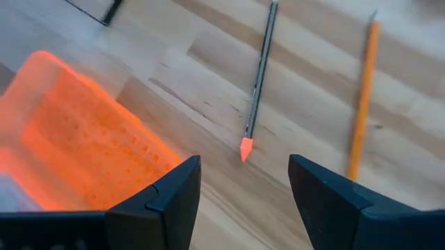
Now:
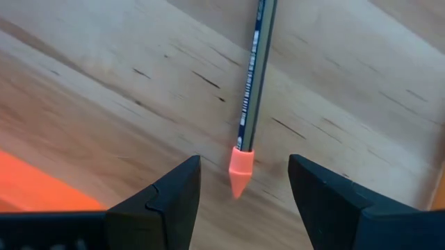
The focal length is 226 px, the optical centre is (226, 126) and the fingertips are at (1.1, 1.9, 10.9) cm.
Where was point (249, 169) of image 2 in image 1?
[250, 147]
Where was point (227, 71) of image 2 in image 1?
[243, 105]
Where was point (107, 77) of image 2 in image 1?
[193, 104]
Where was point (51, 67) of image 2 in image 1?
[171, 99]
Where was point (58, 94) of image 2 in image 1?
[171, 110]
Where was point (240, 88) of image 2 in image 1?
[248, 112]
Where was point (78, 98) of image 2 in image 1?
[179, 112]
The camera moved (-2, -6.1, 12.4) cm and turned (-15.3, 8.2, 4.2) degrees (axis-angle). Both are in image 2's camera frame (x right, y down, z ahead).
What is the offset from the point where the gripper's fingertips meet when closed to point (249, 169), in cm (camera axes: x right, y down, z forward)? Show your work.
Same point in image 1: (250, 147)
Lens distortion: small
With the camera's turn undone = (250, 147) rotated by (15.3, -8.2, -4.2) degrees = (217, 86)
Parallax in y = 86 - 169 = -83 px
Pixels from centre = 86 - 126 = -40 px
Depth = (focal length * move down - pixels from centre * move ahead) / parallax = (226 * (-6.1) - (-40) * 12.4) / (-83) = (-1378.6 - (-496)) / (-83) = -882.6 / (-83) = 10.6 cm
Right of the camera = (x - centre x) * depth / focal length = (249 - 226) * 10.6 / 226 = 1.1 cm
Down from the camera = (y - centre y) * depth / focal length = (169 - 126) * 10.6 / 226 = 2.0 cm
From the fingertips = (right, down, depth) - fingertips = (1.1, 2.0, 10.6) - (1.1, 1.9, 10.9) = (0.0, 0.1, -0.3) cm
Between the fingers? yes
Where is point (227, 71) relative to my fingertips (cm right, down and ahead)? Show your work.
Same point in image 1: (243, 105)
Lens distortion: small
With the camera's turn undone = (243, 105) rotated by (15.3, -8.2, -4.2) degrees = (206, 41)
Parallax in y = 41 - 71 = -30 px
Pixels from centre = 41 - 126 = -85 px
Depth = (focal length * move down - pixels from centre * move ahead) / parallax = (226 * (-6.1) - (-85) * 12.4) / (-30) = (-1378.6 - (-1054)) / (-30) = -324.6 / (-30) = 10.8 cm
Right of the camera = (x - centre x) * depth / focal length = (227 - 226) * 10.8 / 226 = 0.0 cm
Down from the camera = (y - centre y) * depth / focal length = (71 - 126) * 10.8 / 226 = -2.6 cm
From the fingertips = (right, down, depth) - fingertips = (0.0, -2.6, 10.8) - (1.1, 1.9, 10.9) = (-1.1, -4.5, -0.1) cm
Between the fingers? no
